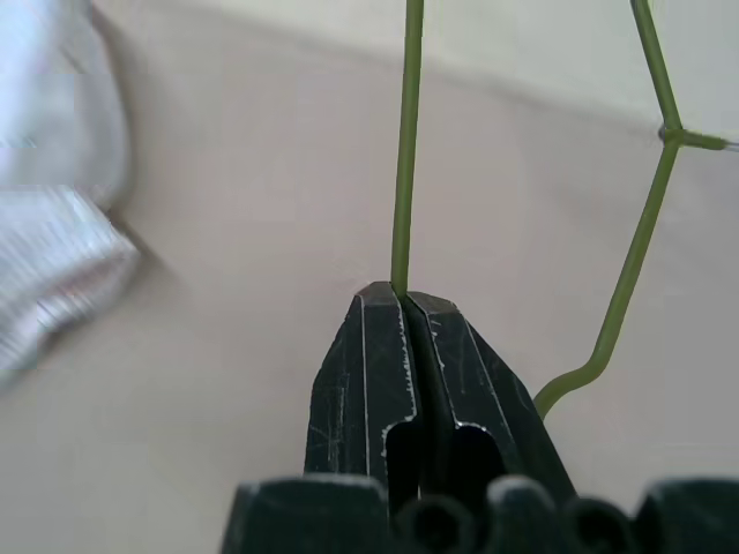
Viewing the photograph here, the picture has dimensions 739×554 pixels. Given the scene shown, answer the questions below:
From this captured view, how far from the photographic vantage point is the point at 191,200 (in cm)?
16.8

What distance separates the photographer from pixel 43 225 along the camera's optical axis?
13.9 centimetres

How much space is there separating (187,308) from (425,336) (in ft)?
0.34

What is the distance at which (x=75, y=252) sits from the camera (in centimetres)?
14.3

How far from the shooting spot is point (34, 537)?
0.12 meters

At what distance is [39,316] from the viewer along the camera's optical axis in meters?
0.14

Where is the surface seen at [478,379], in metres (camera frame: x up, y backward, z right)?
(-0.015, -0.066, 0.017)

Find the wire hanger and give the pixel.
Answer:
(403, 151)

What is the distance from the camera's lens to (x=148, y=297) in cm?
15.0

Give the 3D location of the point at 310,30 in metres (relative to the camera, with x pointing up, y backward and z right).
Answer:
(0.119, -0.220, -0.026)

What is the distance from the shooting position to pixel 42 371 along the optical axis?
135mm

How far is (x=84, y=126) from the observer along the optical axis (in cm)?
15.8

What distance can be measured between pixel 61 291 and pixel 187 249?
4.0cm

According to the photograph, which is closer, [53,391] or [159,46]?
[53,391]

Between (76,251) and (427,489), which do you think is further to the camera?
(76,251)

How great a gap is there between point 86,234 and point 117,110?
0.06m

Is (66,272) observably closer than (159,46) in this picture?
Yes

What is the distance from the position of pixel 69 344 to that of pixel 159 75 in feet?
0.39
